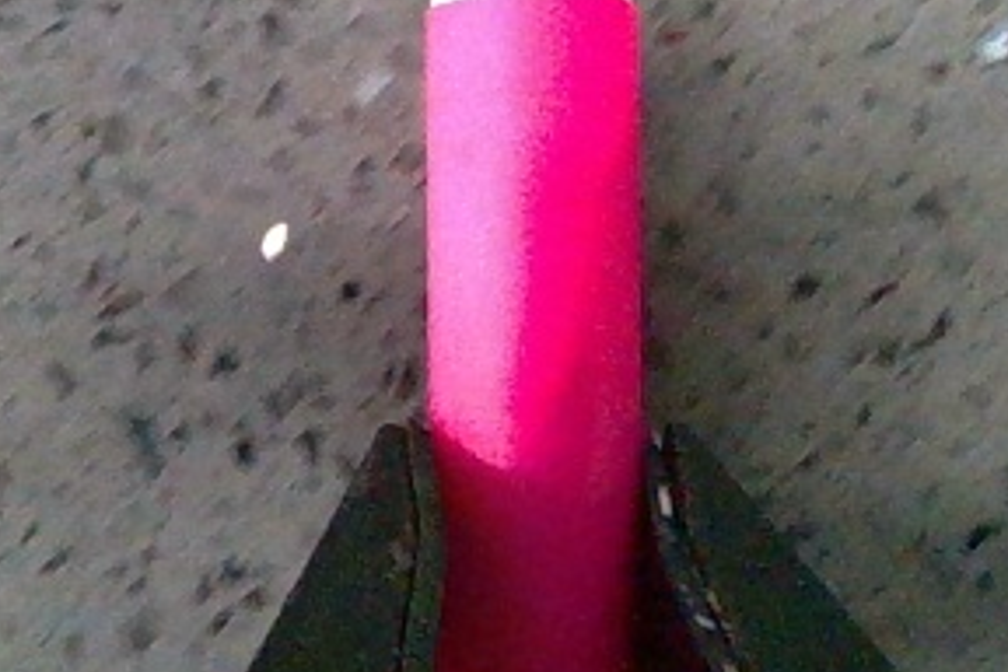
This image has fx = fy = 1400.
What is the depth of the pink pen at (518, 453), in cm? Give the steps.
Real size ≈ 1.3 cm
Endpoints: (435, 453), (638, 453)
Size in the image = 638 − 435 = 203 px
Distance from the camera = focal length × real size / size in the image = 1400 × 1.3 / 203 = 9.0 cm
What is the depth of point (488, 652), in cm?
8.8
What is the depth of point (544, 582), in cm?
8.7
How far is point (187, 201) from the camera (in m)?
0.111
